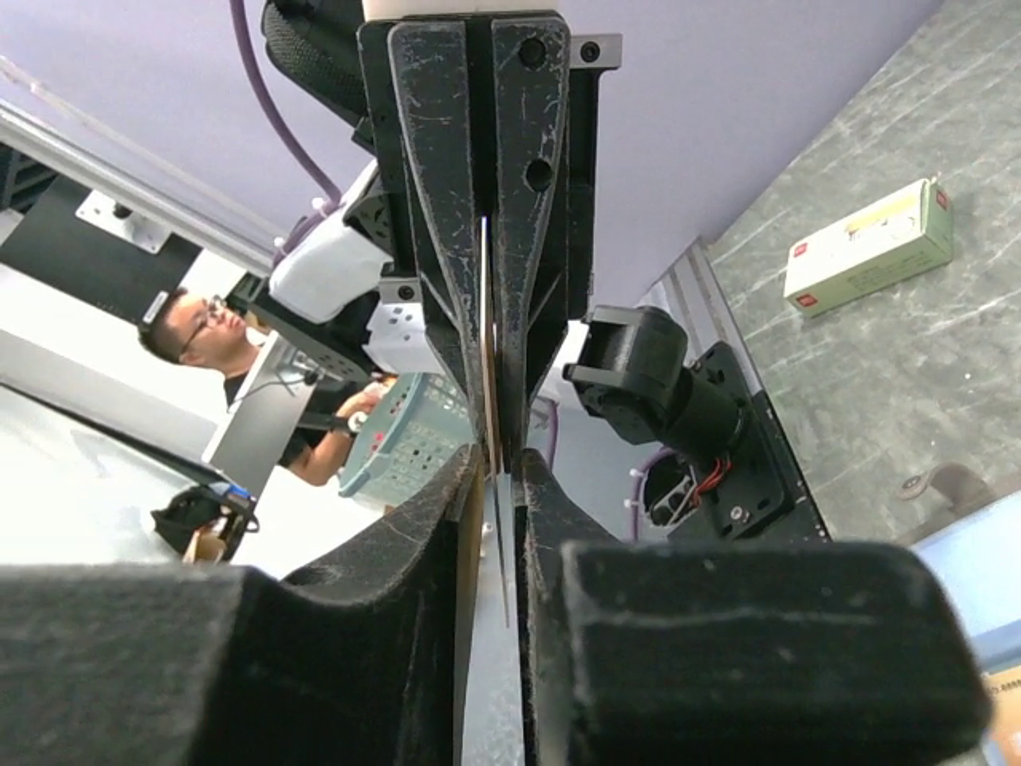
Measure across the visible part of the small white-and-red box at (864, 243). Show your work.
Actual size ≈ 5.9 cm
Opposite edges: (850, 215), (885, 285)
Size in pixels = sqrt((885 - 850)^2 + (285 - 215)^2) = 78 px
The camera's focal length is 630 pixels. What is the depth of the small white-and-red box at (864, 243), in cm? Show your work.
Distance = focal length * actual size / size in pixels = 630 * 5.9 / 78 = 47.7 cm
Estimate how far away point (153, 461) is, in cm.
299.0
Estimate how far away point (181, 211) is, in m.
0.723
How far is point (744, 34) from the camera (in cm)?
59.1
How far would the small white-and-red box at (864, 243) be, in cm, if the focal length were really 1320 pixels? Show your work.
Distance = focal length * actual size / size in pixels = 1320 * 5.9 / 78 = 99.8 cm
